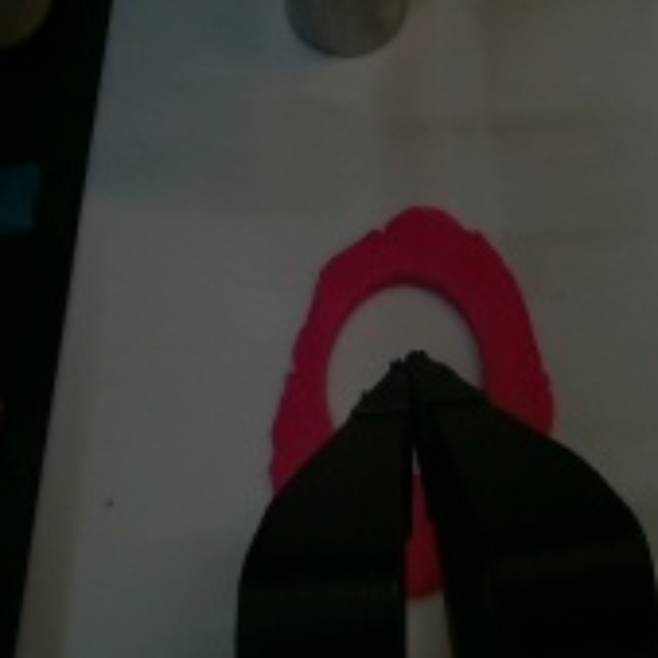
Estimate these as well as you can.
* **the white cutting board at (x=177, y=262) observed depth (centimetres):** 21.5
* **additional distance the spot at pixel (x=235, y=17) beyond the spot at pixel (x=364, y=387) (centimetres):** 5.6
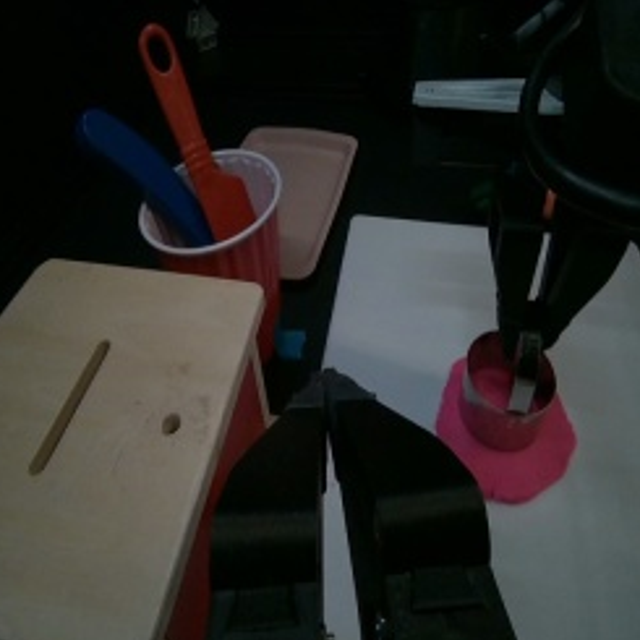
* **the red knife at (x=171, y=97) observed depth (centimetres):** 27.5
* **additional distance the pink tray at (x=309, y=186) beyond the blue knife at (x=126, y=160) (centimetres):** 19.8
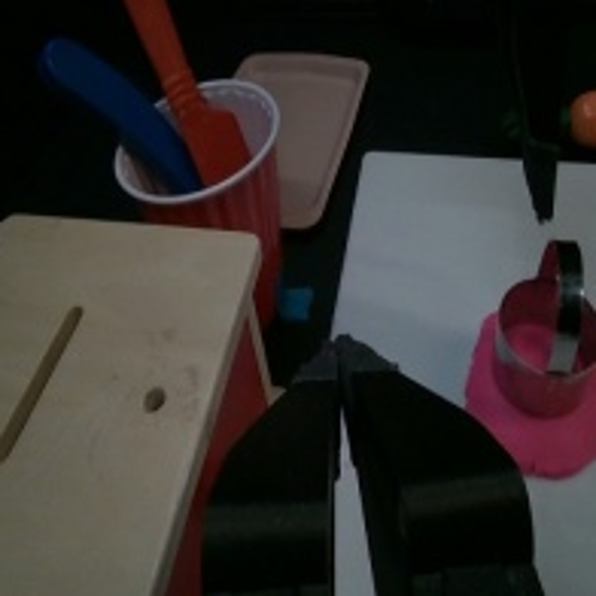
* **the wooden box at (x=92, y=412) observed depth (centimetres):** 18.5
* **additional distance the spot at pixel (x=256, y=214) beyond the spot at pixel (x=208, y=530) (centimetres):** 19.8
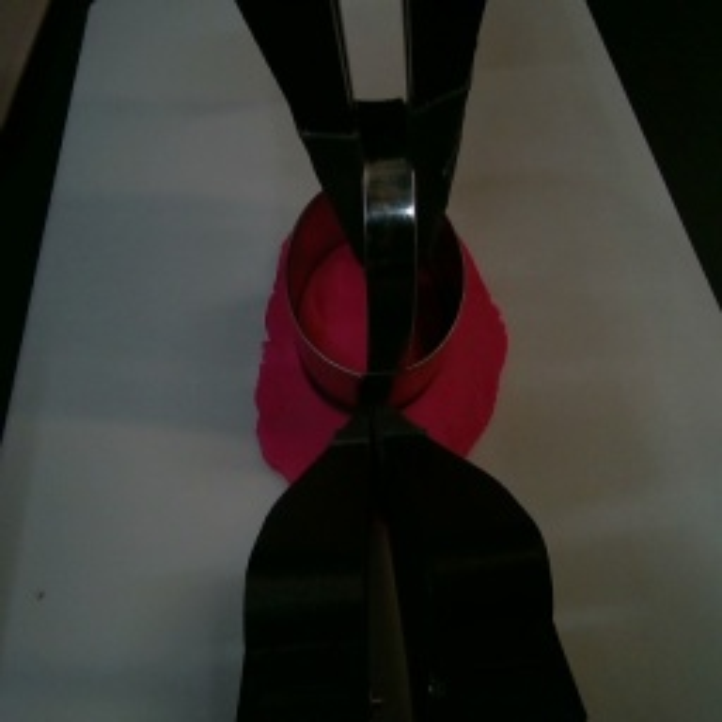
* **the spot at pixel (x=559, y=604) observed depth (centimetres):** 12.4
